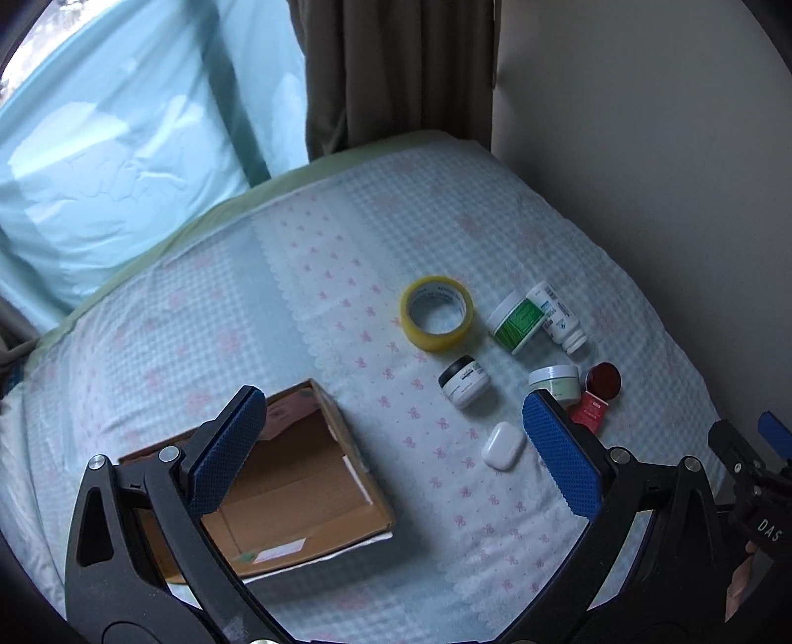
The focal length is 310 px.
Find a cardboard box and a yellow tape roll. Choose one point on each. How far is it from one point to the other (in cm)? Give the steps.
Cardboard box: pixel (303, 499), depth ≈ 30.9 cm
Yellow tape roll: pixel (438, 287), depth ≈ 42.2 cm
Gap in the image plane ≈ 31.8 cm
Depth gap = 42.2 − 30.9 = 11.3 cm
Total distance = √(gap in the image plane² + depth gap²) = √(31.8² + 11.3²) = 33.7 cm
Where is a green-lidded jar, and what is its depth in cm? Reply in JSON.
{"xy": [518, 318], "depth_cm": 35.5}
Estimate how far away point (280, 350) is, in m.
0.410
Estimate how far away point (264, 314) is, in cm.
44.0
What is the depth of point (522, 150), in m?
0.699
